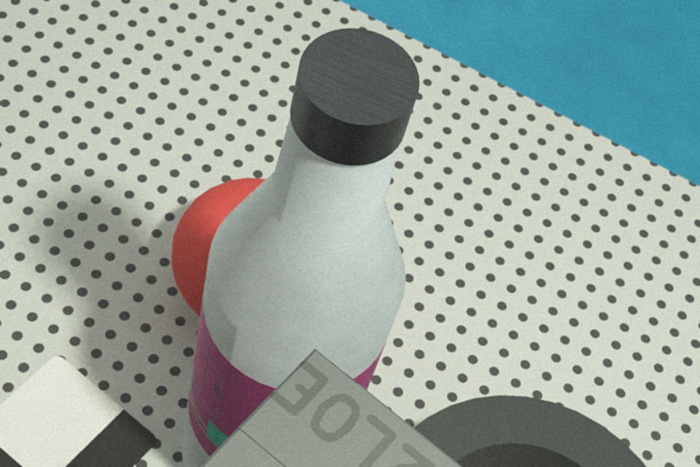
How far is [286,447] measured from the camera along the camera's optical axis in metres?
0.306

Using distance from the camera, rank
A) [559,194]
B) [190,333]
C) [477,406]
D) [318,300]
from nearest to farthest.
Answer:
1. [318,300]
2. [477,406]
3. [190,333]
4. [559,194]

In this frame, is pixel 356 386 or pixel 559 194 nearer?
pixel 356 386

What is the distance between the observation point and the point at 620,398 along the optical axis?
0.560 meters

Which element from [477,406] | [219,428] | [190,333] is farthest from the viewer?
[190,333]

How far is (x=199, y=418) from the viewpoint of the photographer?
463 millimetres

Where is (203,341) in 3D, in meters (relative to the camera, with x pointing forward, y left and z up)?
(0.426, 0.046, -0.034)

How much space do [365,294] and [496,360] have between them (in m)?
0.189

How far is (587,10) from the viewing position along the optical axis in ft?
5.722

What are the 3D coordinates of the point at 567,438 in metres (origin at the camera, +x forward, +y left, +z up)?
(0.492, -0.079, -0.075)

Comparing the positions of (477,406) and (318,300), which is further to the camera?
(477,406)

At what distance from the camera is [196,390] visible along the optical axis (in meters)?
0.455

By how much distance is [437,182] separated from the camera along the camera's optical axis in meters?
0.603

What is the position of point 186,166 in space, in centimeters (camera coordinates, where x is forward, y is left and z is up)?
(58.6, 7.1, 2.9)

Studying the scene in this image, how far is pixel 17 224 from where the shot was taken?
1.828 ft

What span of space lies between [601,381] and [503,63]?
45.14 inches

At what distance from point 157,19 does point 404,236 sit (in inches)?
6.17

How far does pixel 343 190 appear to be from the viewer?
0.345m

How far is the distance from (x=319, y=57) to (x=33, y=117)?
0.944ft

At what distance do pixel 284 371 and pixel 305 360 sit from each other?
0.270ft

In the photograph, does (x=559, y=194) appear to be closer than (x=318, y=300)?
No

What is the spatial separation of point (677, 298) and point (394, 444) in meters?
0.312

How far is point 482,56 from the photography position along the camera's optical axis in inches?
65.88
